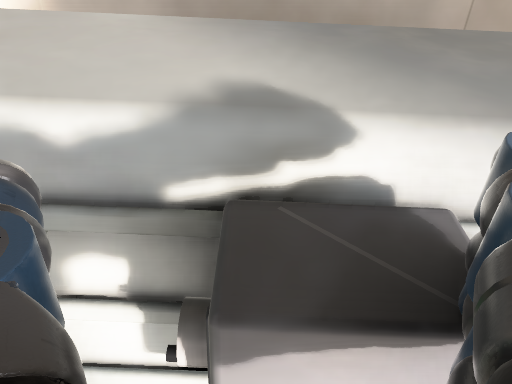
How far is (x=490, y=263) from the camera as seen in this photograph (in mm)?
68

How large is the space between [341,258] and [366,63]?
0.134 m

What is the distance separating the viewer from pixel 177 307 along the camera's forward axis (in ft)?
0.623

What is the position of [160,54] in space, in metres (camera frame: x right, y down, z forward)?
(-0.052, -0.075, 0.225)

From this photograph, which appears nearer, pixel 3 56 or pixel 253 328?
pixel 253 328

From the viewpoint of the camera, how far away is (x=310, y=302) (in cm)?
11.8

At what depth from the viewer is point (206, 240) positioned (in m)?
0.175

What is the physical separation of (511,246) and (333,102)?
122 millimetres

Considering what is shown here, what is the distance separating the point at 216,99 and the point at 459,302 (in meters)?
0.118

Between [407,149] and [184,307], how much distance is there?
10.5cm

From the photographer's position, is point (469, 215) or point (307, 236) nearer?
point (307, 236)

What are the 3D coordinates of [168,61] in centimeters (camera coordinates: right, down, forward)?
(-4.6, -6.8, 21.5)

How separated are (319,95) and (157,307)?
0.121 m

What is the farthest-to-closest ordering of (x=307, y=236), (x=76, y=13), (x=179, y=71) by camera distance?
(x=76, y=13)
(x=179, y=71)
(x=307, y=236)

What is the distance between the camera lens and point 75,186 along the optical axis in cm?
16.2

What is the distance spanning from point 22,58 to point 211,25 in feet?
0.409

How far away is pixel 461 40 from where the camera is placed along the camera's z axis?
0.277 meters

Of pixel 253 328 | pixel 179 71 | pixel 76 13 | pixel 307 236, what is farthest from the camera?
pixel 76 13

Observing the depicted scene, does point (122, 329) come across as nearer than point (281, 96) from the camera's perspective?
No

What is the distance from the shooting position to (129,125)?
0.529ft

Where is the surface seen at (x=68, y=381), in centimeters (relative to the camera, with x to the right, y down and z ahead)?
(-2.8, 2.9, 6.2)

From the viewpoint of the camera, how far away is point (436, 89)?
0.645 feet

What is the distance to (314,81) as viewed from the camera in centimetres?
19.9
